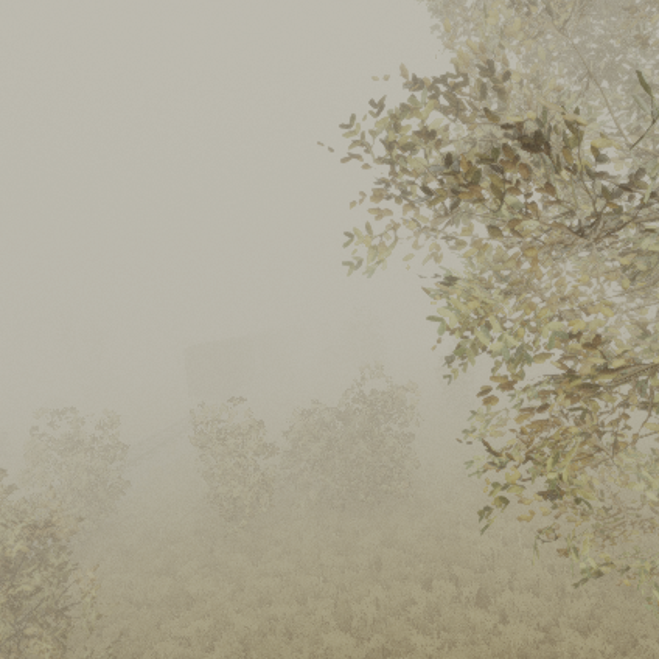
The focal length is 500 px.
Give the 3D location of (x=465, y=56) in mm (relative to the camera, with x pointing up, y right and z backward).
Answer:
(2492, 1244, -4396)

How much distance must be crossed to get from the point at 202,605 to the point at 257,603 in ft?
4.79

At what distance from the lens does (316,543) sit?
14175mm

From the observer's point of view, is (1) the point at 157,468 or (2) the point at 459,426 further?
(2) the point at 459,426

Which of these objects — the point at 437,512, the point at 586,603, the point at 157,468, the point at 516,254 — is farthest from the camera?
the point at 157,468

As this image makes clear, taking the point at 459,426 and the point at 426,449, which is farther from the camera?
the point at 459,426

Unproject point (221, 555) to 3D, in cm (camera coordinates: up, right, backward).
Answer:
(-651, -311, -1481)

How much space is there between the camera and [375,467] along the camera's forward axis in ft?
54.3

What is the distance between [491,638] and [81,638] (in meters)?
8.76

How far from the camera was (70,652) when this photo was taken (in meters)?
10.5

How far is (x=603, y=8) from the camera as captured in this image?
265 inches

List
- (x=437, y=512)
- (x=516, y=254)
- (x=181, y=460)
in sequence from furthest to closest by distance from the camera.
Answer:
(x=181, y=460) → (x=437, y=512) → (x=516, y=254)

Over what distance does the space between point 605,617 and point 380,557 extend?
18.9 feet

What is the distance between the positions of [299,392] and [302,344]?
32.5 metres

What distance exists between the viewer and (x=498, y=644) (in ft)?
29.7

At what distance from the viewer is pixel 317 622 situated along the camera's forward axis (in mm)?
10555

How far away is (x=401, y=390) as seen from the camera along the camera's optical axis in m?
16.2

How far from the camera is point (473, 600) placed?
11066mm

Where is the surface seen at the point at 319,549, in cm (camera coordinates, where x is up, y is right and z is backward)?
(-617, -27, -1437)

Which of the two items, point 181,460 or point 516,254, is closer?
point 516,254
